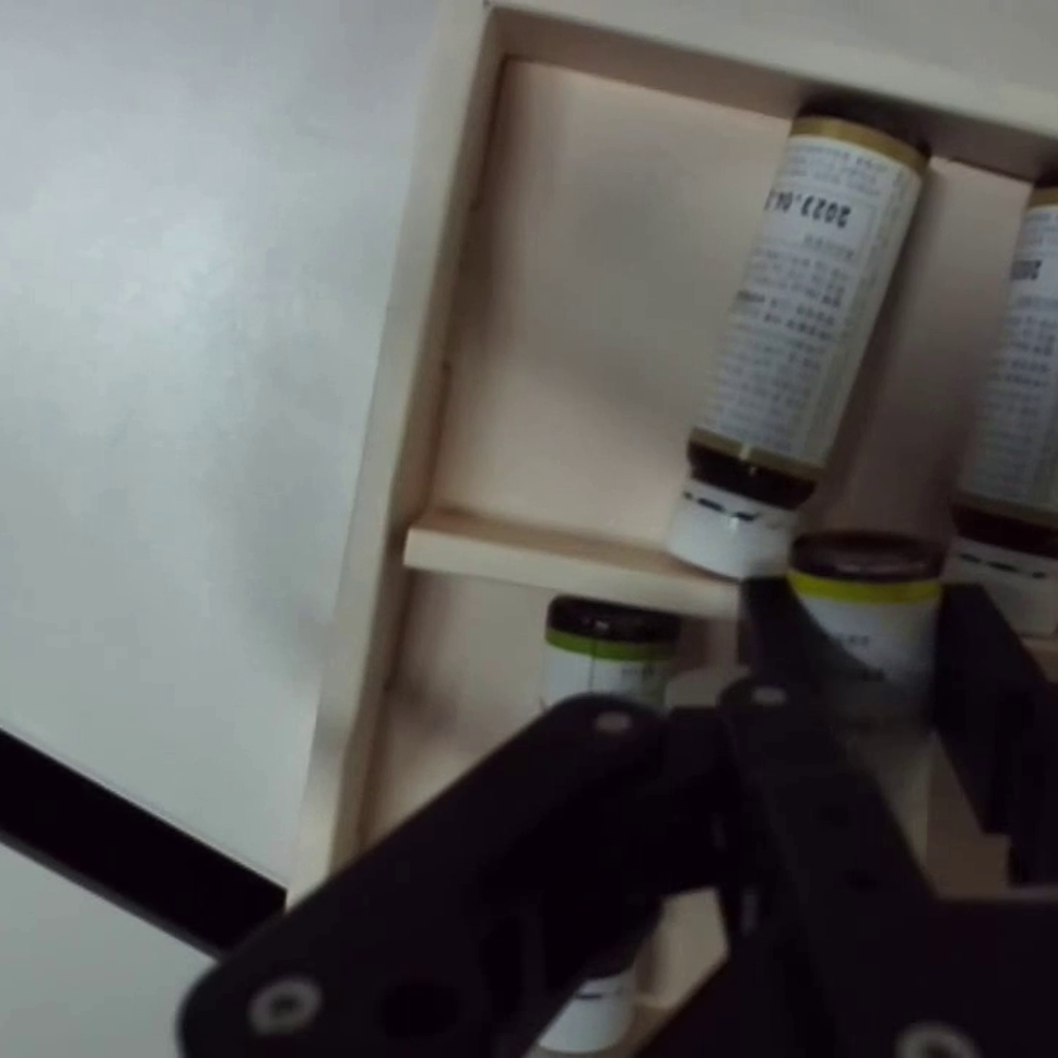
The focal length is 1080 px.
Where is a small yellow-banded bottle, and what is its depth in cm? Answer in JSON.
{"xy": [841, 200], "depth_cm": 17.0}
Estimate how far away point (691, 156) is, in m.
0.185
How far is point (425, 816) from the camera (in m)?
0.104
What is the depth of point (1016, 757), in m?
0.132
